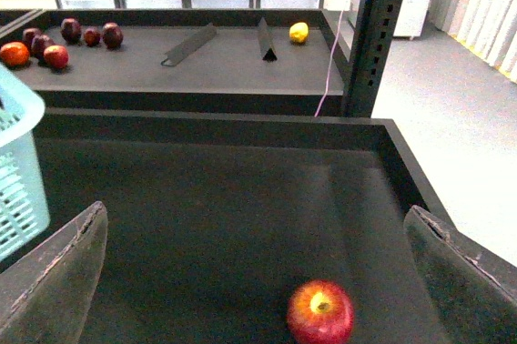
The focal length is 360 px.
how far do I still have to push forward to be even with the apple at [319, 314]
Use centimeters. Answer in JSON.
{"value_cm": 18.3}

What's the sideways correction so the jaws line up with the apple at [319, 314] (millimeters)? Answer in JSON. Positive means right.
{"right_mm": 101}

